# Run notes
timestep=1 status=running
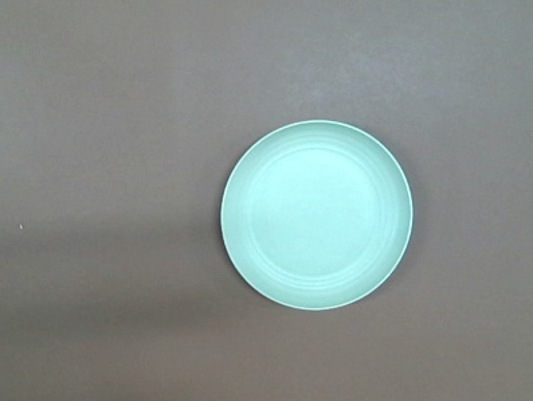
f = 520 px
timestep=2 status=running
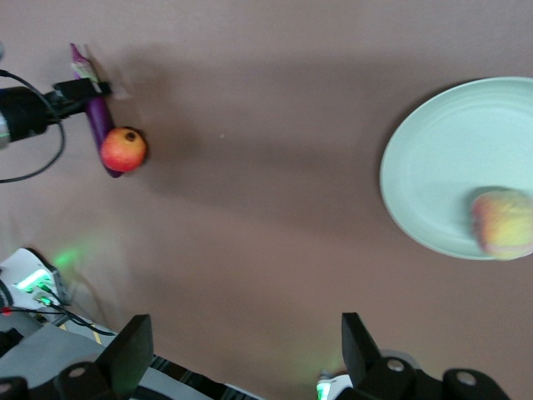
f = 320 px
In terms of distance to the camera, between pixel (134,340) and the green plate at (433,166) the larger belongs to the green plate at (433,166).
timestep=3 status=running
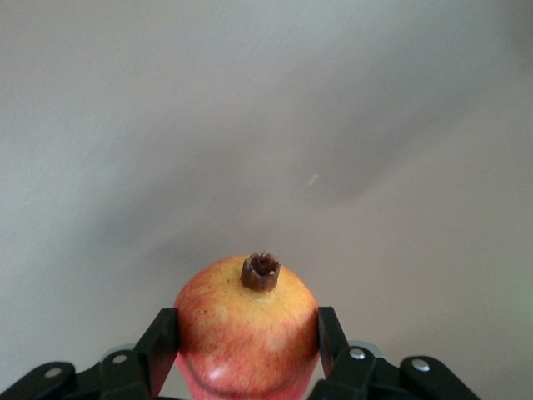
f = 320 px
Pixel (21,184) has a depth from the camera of 11.5 inches.
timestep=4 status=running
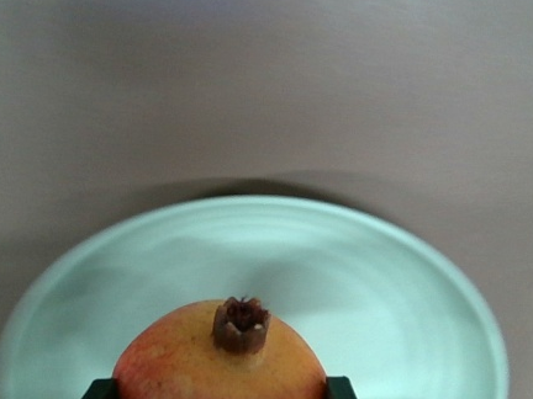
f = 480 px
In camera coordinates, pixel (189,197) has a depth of 7.9 inches.
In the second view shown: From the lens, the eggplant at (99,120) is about 22.9 inches away.
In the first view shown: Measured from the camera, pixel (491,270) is 25.3 inches away.
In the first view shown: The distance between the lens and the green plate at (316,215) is 24.9 inches.
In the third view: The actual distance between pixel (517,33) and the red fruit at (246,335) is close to 13.5 inches.
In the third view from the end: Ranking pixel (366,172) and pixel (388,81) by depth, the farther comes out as pixel (366,172).
